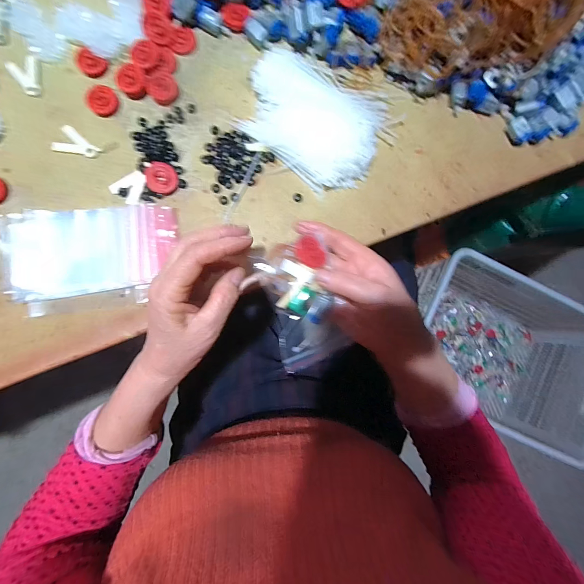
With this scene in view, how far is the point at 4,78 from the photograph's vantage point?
32.5 centimetres

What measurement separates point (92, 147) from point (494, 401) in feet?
4.355

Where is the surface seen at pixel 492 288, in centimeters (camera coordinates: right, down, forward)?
(65.6, -1.1, 89.6)

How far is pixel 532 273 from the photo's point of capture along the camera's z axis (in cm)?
113.7

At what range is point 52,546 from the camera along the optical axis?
0.778 feet

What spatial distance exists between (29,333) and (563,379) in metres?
1.331

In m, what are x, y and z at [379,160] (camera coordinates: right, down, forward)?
(0.105, -0.155, 0.333)

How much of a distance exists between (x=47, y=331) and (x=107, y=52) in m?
0.314

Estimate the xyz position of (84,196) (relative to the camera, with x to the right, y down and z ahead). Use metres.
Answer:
(-0.229, -0.105, 0.318)

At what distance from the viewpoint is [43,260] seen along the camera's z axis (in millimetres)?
302

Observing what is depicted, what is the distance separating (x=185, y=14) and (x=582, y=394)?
1277 mm

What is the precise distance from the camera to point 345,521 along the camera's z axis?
20.7 centimetres

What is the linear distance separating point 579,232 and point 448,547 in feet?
3.680

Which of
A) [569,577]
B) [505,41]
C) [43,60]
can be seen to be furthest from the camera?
[43,60]

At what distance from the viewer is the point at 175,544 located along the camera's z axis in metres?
0.198

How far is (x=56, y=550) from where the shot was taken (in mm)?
231

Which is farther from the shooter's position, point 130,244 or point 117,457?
point 130,244

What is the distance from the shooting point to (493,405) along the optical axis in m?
1.012

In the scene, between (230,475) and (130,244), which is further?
(130,244)

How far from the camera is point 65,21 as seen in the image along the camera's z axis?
32.9cm

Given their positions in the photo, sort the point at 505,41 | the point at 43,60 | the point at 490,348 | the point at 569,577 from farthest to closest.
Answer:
the point at 490,348
the point at 43,60
the point at 505,41
the point at 569,577

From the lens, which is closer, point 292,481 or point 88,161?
point 292,481

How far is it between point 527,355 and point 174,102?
1291mm
